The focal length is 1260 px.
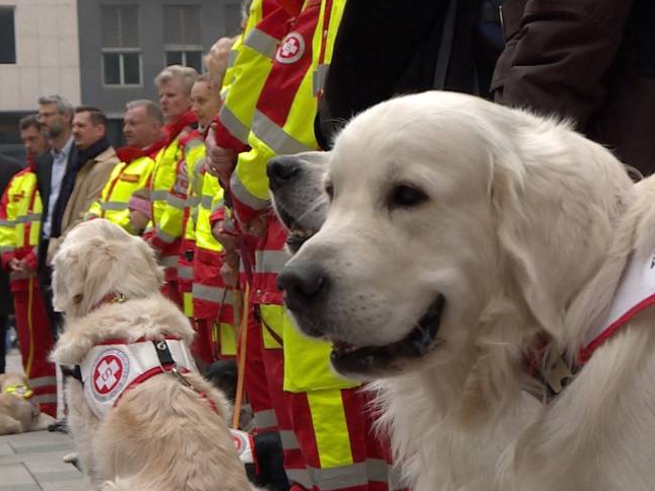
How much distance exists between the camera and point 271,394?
545 cm

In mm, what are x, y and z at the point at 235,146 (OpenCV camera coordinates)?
(-391, -420, 5357)

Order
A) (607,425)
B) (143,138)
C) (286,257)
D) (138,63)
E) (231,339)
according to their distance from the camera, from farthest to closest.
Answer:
(138,63)
(143,138)
(231,339)
(286,257)
(607,425)

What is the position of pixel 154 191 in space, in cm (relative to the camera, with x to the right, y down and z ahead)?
(-125, -39, 919)

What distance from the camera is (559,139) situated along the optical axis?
2387mm

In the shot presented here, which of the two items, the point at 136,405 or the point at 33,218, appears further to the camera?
the point at 33,218

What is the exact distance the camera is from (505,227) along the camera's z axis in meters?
2.27

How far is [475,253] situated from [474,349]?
19 cm

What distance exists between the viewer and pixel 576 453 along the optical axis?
2181 mm

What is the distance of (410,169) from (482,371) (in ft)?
1.31

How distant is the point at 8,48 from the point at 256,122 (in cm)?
3401

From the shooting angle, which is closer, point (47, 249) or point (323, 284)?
point (323, 284)

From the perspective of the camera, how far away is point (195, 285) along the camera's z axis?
804 cm

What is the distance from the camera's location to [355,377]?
2.36 meters

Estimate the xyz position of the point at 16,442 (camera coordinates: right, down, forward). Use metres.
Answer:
(-2.34, 1.48, 9.51)

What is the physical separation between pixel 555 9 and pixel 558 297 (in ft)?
3.23

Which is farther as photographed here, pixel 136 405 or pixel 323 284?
pixel 136 405

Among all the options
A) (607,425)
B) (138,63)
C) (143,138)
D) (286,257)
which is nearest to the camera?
(607,425)

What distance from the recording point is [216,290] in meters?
7.93

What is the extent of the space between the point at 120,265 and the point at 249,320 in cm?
68

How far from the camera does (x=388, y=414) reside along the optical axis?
2639mm

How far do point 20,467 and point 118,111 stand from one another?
29469 mm

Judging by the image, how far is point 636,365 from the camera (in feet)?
7.08
